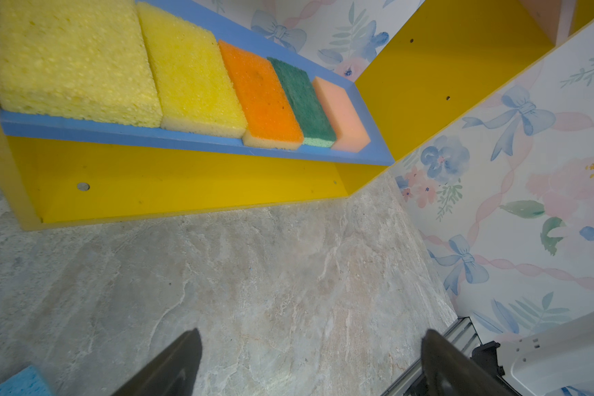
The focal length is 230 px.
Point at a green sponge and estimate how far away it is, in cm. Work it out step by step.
Pixel: (319, 133)
Edges: (288, 64), (323, 147)
Size in pixels = √((323 - 288)² + (147 - 64)²) = 90 px
Real size ≈ 11.9 cm
Depth = focal length × real size / size in pixels = 230 × 11.9 / 90 = 30.4 cm
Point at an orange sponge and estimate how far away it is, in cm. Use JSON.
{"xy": [273, 127], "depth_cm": 24.0}
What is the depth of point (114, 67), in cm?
16.4
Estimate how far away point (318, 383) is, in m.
0.325
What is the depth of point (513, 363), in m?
0.367
